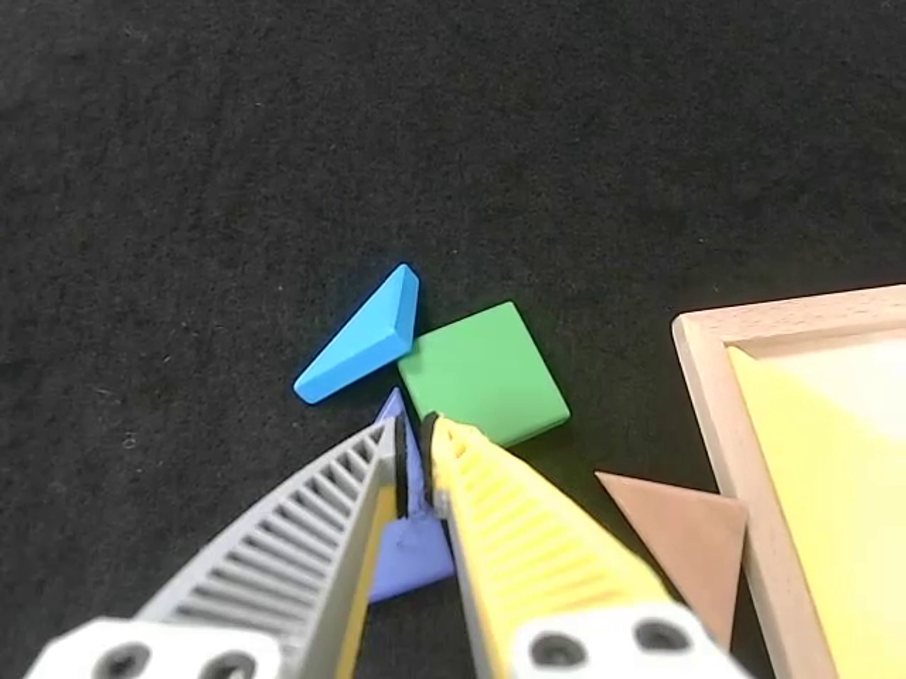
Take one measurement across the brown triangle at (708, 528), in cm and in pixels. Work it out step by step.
Actual span: about 2.5 cm
Opposite edges: (659, 563), (741, 505)
Span in pixels = sqrt((741 - 659)^2 + (563 - 505)^2) = 100 px
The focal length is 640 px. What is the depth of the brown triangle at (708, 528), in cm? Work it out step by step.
Depth = focal length * actual span / span in pixels = 640 * 2.5 / 100 = 16.0 cm
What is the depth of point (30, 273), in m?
0.19
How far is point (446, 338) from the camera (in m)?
0.17
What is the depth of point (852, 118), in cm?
21.3
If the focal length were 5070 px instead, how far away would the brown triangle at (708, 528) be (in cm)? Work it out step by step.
Depth = focal length * actual span / span in pixels = 5070 * 2.5 / 100 = 126.8 cm
